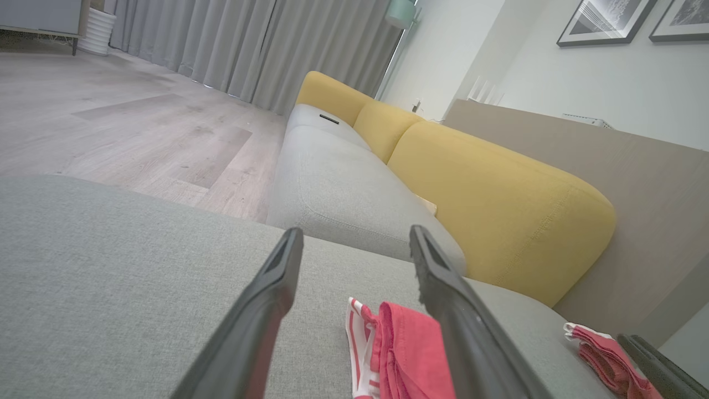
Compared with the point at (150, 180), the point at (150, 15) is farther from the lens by 179 cm.
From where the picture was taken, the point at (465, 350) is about 6 cm away.
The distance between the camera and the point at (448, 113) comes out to 187 cm.
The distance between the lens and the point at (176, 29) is 293 cm.
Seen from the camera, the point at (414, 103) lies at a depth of 242 cm.
